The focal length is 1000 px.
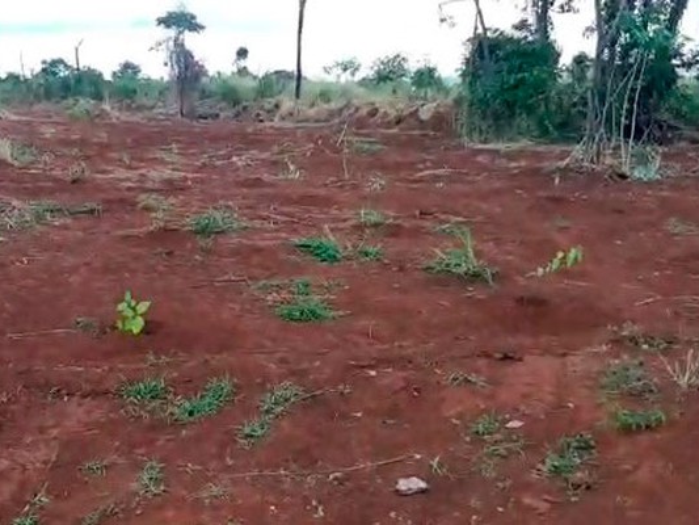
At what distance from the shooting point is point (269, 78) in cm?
1906

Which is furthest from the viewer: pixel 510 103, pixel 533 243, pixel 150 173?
pixel 510 103

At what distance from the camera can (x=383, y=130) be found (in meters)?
12.9

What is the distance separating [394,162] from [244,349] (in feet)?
18.8

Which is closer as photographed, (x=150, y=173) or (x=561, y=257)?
(x=561, y=257)

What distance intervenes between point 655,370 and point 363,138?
8.61 m

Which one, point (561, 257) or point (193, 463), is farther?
point (561, 257)

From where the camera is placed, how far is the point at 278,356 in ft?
11.2

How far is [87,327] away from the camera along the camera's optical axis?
3.75m

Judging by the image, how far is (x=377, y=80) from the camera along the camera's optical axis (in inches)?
707

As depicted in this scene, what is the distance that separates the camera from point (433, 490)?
8.41 ft

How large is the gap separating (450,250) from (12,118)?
10.9m

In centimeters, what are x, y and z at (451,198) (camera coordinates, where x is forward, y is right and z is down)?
(684, 70, -44)

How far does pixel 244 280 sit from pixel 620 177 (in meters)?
4.37

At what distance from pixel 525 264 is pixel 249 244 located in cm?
140

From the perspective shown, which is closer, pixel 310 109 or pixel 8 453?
pixel 8 453

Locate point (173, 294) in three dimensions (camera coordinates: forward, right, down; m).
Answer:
(4.18, -0.74, 0.13)

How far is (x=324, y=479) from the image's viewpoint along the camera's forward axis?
263 centimetres

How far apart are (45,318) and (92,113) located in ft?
42.0

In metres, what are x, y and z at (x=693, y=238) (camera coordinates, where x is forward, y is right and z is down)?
(5.54, 1.91, -0.13)

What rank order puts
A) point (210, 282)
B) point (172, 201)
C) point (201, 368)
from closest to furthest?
point (201, 368) → point (210, 282) → point (172, 201)

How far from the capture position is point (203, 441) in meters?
2.84

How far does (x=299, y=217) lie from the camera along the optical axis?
6004 mm
